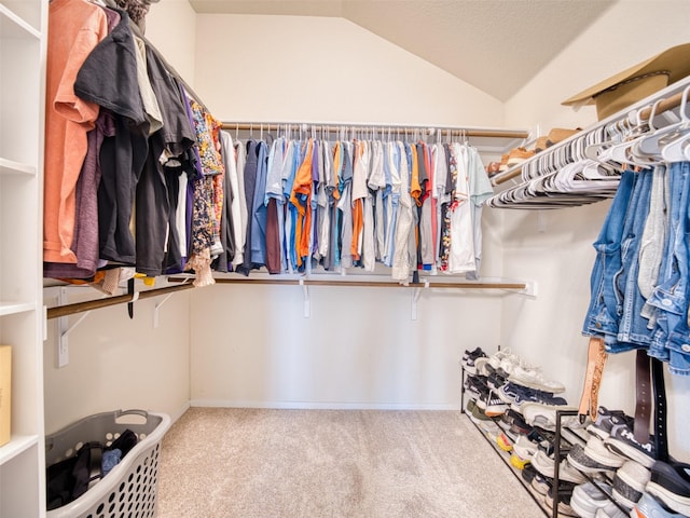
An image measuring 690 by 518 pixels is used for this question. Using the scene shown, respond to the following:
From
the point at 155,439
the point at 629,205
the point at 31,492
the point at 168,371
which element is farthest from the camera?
the point at 168,371

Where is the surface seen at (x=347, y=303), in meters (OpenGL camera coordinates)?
(0.02, -0.33, -2.10)

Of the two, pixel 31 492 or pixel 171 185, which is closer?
pixel 31 492

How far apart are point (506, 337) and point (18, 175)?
97.5 inches

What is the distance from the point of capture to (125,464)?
0.86 metres

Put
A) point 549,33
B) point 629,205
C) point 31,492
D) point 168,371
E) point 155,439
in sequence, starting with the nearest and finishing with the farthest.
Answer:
point 31,492
point 629,205
point 155,439
point 549,33
point 168,371

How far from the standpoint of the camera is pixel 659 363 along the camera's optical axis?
2.98 ft

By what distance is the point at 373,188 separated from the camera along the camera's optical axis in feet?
5.23

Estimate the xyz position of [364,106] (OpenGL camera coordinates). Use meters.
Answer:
(0.15, 1.12, -2.06)

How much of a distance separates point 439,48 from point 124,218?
2.11 m

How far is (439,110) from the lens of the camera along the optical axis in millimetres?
2070

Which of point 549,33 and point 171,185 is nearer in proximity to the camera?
point 171,185

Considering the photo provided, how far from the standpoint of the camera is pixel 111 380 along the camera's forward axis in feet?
4.44

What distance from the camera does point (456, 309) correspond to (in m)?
2.12

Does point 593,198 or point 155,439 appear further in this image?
point 593,198

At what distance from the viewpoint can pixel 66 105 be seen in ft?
2.18

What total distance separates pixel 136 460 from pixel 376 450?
47.0 inches

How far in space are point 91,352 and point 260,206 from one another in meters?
1.01

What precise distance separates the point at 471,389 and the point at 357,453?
866 millimetres

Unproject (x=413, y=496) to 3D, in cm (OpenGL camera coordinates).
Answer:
(32, -111, -132)

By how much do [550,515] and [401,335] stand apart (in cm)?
114

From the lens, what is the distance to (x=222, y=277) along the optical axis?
199cm

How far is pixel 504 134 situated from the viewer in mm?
1787
